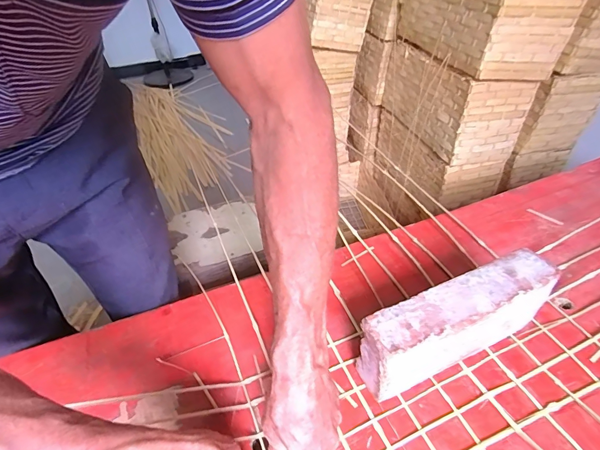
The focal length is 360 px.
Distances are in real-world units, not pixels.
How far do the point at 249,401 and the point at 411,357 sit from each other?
195mm

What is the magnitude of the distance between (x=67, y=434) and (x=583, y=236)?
2.365 feet

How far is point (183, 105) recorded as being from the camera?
2277mm

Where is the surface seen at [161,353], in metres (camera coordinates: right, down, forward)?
(-0.184, 0.171, 0.465)

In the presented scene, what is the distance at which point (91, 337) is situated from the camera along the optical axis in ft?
1.575

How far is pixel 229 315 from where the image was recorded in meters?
0.507

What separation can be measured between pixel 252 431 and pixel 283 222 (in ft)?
0.844

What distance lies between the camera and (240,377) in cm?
43.9

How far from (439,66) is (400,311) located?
30.57 inches

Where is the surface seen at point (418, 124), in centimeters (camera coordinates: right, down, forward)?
(33.4, -28.3, 102.7)

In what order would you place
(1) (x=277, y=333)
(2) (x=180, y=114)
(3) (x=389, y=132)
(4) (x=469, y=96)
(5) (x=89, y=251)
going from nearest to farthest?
(1) (x=277, y=333) < (5) (x=89, y=251) < (4) (x=469, y=96) < (3) (x=389, y=132) < (2) (x=180, y=114)

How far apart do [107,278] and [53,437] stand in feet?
0.939

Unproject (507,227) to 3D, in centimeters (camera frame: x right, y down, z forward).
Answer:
(34.6, 0.3, 61.3)

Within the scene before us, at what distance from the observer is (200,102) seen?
2.370 m

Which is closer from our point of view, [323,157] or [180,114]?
[323,157]

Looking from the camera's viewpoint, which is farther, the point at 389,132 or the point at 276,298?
the point at 389,132

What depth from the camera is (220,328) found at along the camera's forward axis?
494 millimetres

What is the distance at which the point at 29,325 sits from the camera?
0.481 meters

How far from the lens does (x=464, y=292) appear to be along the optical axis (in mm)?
384

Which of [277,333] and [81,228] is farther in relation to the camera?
[81,228]

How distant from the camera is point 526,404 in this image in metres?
0.408

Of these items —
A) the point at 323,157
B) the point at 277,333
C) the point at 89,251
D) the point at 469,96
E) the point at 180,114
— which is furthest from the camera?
the point at 180,114

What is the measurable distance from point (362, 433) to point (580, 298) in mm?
352
